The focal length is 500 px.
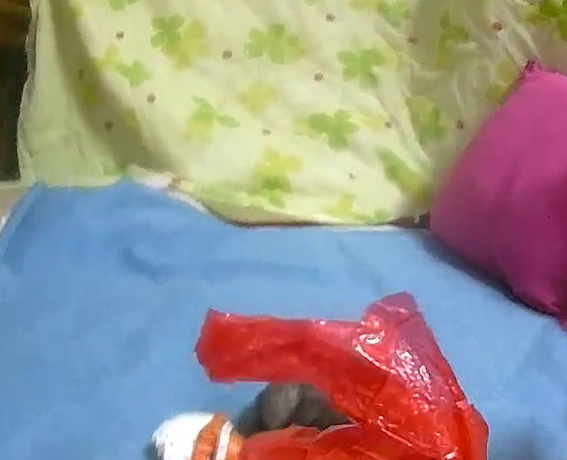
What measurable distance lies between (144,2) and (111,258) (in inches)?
24.97

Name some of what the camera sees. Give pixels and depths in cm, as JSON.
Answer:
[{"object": "green floral pillow", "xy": [309, 23], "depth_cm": 103.9}, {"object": "magenta cushion", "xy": [544, 186], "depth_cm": 57.4}, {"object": "blue blanket", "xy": [24, 389], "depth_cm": 38.8}]

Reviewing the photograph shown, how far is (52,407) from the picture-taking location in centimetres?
36.5

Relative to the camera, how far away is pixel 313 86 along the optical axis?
1.050 metres

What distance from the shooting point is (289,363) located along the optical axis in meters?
0.108

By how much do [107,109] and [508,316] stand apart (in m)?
0.847

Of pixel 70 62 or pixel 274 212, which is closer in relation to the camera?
pixel 274 212

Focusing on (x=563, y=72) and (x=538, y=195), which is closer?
(x=538, y=195)

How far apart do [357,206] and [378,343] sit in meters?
0.863

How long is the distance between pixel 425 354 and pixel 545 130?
0.646m

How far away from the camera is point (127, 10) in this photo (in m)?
0.970

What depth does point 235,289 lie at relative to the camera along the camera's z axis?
1.917 feet

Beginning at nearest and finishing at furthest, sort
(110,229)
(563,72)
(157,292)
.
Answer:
(157,292)
(110,229)
(563,72)

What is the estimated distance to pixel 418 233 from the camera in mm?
860

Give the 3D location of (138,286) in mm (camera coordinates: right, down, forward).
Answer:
(-178, 62, 593)

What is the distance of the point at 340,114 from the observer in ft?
3.416

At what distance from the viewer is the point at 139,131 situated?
0.946m

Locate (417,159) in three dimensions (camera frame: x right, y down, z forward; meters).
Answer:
(0.278, -0.159, 1.034)
